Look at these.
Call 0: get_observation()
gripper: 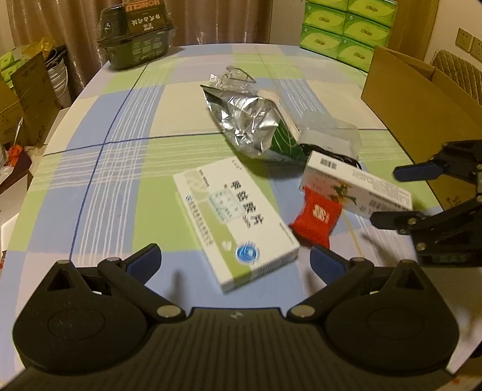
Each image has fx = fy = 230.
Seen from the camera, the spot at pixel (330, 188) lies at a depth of 0.228 m.
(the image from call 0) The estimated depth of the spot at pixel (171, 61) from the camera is 0.475 m.
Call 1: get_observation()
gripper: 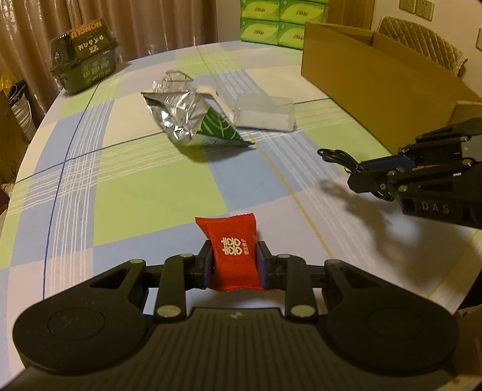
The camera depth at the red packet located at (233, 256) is 0.143 m.
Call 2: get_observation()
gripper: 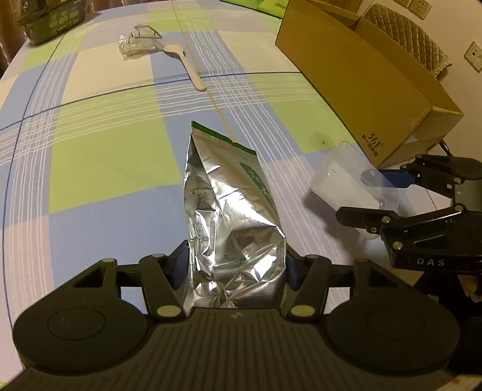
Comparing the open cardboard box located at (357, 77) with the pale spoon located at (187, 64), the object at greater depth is the pale spoon.
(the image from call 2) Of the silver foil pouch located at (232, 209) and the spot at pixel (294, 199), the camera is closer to the silver foil pouch located at (232, 209).
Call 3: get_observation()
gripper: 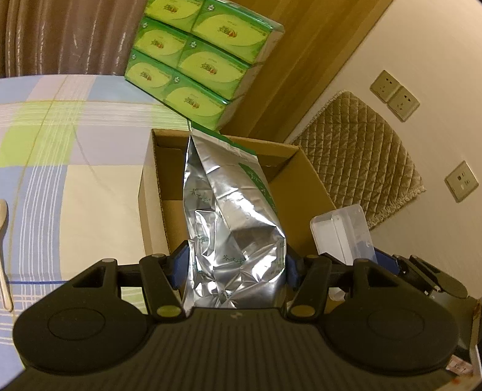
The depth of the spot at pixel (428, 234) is 0.506 m.
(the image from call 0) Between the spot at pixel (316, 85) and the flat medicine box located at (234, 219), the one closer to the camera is the flat medicine box located at (234, 219).
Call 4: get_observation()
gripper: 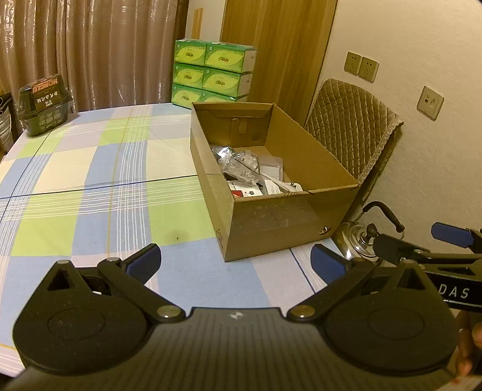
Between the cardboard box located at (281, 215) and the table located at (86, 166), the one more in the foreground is the cardboard box.
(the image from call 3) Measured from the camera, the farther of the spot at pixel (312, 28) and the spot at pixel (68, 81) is the spot at pixel (312, 28).
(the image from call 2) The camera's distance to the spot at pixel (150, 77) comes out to 0.285 m.
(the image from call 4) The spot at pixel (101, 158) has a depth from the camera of 0.480 m.
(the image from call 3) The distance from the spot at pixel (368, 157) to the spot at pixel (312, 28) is 0.414 m.
